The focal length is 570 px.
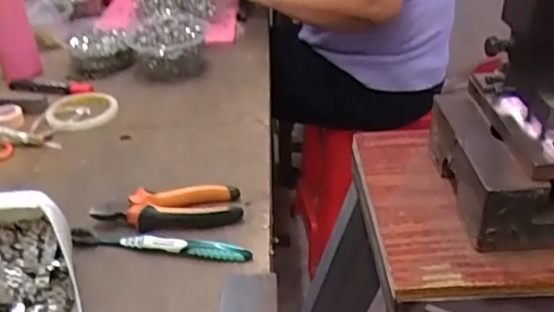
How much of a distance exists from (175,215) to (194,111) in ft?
0.86

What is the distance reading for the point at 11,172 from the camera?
2.272ft

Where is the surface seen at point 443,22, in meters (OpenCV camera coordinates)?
(0.345, -0.276, 1.184)

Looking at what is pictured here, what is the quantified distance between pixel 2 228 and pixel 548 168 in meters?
0.51

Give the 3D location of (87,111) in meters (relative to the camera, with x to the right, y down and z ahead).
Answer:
(-0.270, -0.064, 0.818)

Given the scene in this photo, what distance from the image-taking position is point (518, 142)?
610 millimetres

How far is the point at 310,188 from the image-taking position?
1.59 metres

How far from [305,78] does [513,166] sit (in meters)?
0.71

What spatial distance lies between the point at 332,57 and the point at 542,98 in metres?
0.68

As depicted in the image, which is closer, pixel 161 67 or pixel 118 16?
pixel 161 67

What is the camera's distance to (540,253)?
58.5 cm

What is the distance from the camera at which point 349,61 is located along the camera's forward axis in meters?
1.19

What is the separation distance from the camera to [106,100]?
835 millimetres

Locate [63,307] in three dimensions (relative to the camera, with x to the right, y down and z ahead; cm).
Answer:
(-17.5, 12.4, 46.8)

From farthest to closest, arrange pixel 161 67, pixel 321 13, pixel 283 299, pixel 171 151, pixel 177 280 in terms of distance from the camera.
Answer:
1. pixel 283 299
2. pixel 321 13
3. pixel 161 67
4. pixel 171 151
5. pixel 177 280

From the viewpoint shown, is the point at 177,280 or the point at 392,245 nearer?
the point at 177,280

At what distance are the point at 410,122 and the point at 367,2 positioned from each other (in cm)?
35.9

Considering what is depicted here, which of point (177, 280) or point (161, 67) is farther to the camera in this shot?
point (161, 67)

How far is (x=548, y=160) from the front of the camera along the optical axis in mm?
547

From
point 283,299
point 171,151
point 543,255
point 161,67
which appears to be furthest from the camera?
point 283,299

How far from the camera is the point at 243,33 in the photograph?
3.516 feet

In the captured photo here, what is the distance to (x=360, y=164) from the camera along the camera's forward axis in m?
0.75

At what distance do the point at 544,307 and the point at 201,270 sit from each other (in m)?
0.34
